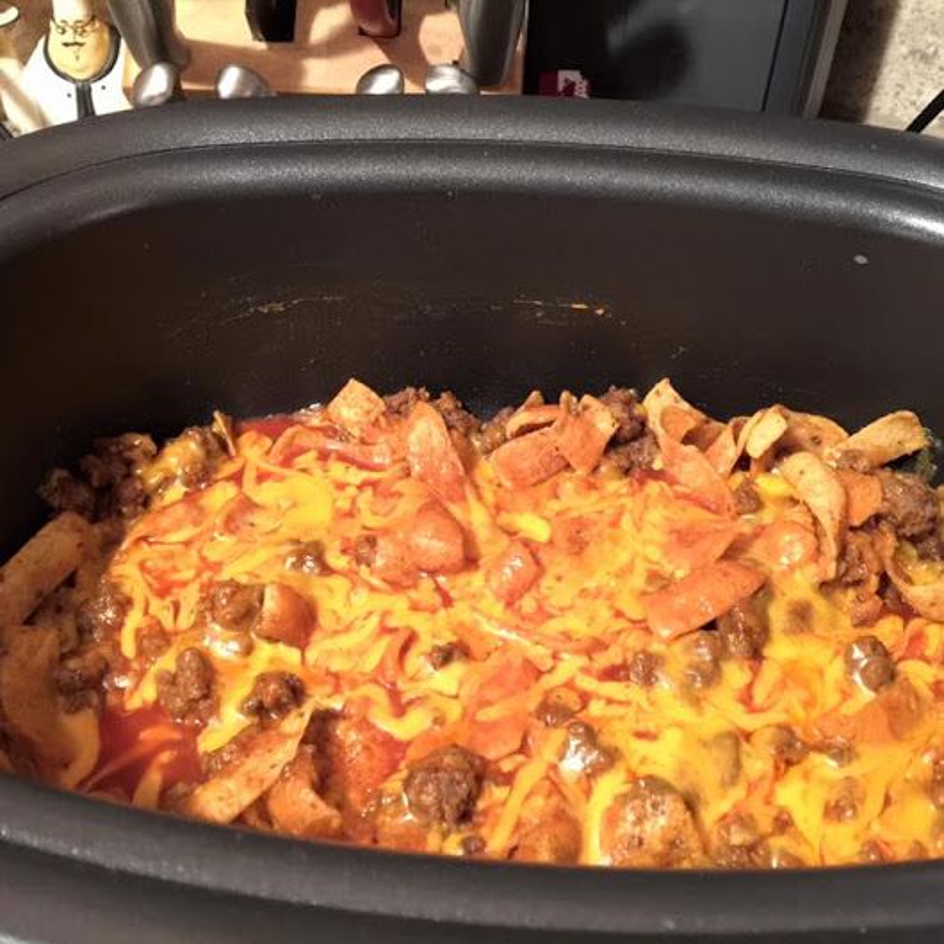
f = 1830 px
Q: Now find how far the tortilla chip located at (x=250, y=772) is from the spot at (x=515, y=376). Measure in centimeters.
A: 16.3
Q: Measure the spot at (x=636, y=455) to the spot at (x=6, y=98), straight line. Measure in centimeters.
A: 26.1
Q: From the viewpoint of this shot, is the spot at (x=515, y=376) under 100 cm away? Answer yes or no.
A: yes
